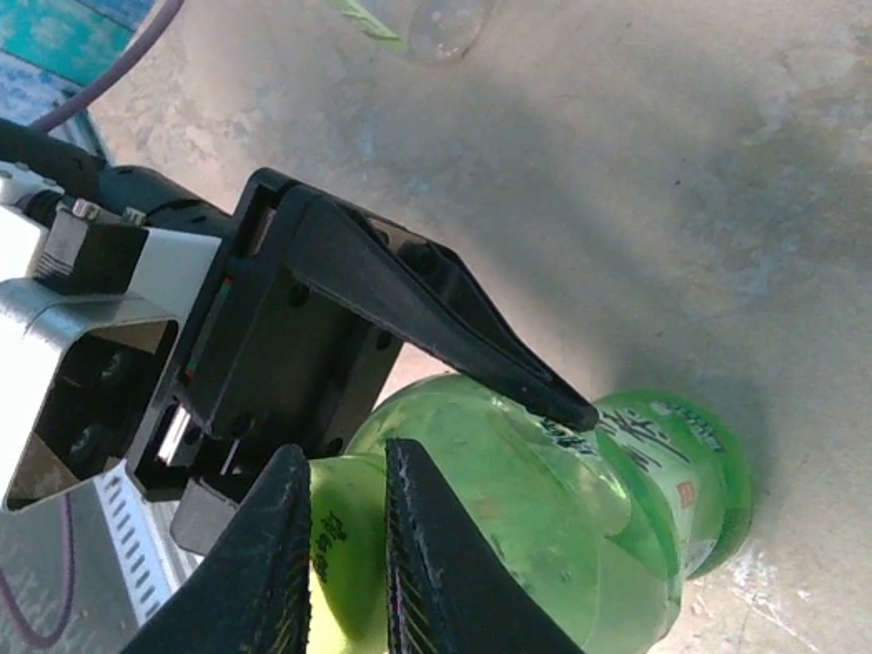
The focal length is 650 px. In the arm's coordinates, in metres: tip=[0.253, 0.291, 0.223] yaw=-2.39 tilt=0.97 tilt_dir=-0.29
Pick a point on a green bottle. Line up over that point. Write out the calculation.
Green bottle: at (603, 518)
Going straight down, the gripper lands at: (356, 477)
Error right in the image: about 0.020 m
Error up in the image: about -0.008 m
Image right, in the arm's axes = (cos(yaw), sin(yaw)) = (cos(-2.39), sin(-2.39)) = (-0.731, -0.683)
Image up, in the arm's axes = (-sin(yaw), cos(yaw)) = (0.683, -0.731)
Move = error right * image right + error up * image up = 0.020 * (-0.731, -0.683) + (-0.008) * (0.683, -0.731) = (-0.020, -0.008) m
Target = tip + move = (0.253, 0.291) + (-0.020, -0.008) = (0.233, 0.283) m
Distance to move = sqrt((-0.020)^2 + (-0.008)^2) = 0.022 m
Lined up already (within 0.02 m)? 0.022 >= 0.02, so no
